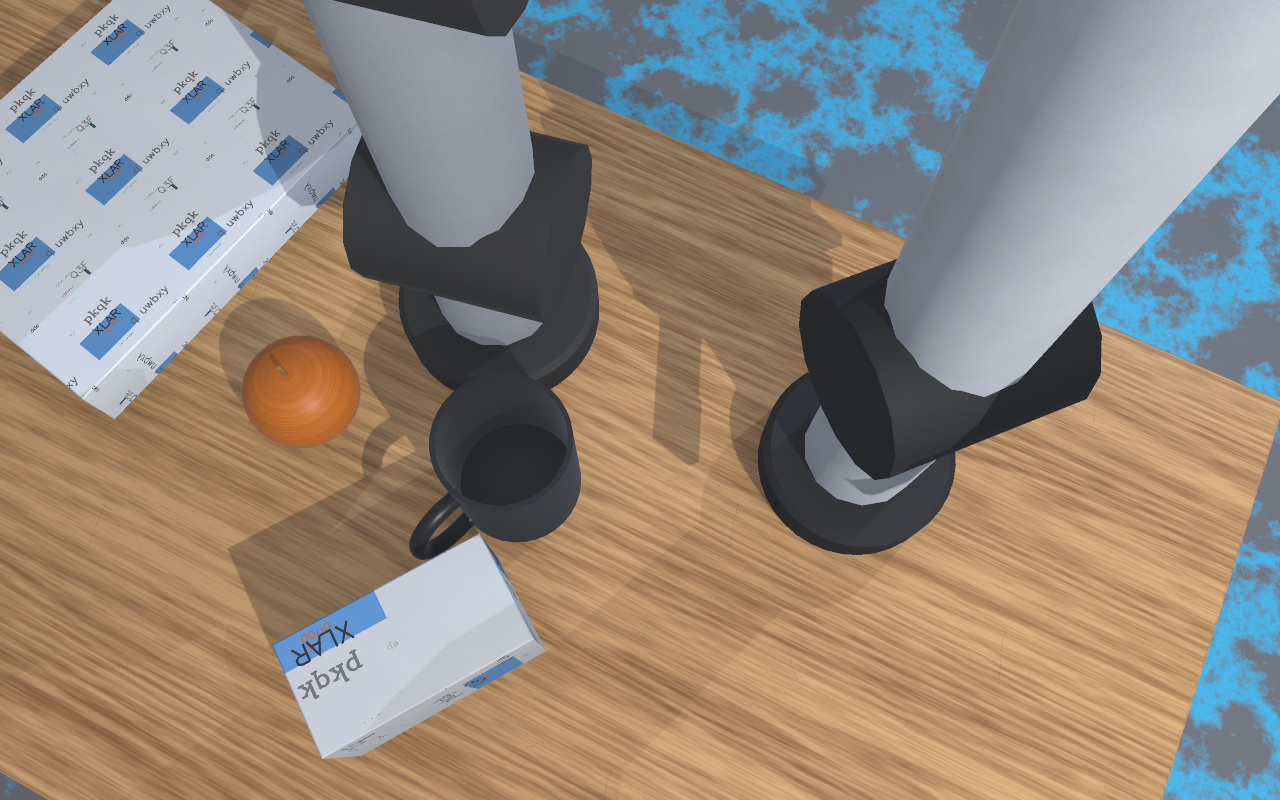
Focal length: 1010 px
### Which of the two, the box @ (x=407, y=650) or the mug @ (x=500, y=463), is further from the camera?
mug

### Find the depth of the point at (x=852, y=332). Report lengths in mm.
398

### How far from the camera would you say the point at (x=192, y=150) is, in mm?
645

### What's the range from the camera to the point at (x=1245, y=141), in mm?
1446

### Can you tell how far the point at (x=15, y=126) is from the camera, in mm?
650

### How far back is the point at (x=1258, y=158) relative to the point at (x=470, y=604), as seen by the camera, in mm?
919

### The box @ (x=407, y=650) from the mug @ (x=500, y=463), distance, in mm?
143

